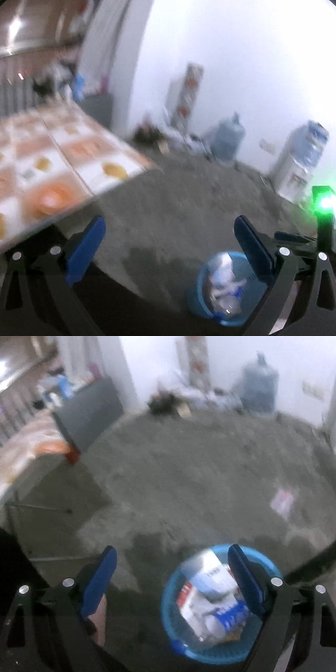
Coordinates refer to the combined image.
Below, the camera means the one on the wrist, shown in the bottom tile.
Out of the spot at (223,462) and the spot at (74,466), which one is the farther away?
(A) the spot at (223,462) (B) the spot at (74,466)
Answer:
(B) the spot at (74,466)
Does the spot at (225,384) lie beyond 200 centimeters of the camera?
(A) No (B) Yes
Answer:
(A) No
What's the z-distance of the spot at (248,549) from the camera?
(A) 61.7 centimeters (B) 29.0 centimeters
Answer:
(B) 29.0 centimeters
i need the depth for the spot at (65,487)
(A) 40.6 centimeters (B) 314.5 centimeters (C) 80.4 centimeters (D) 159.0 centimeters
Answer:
(C) 80.4 centimeters
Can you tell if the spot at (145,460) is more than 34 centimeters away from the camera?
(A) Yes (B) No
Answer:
(A) Yes
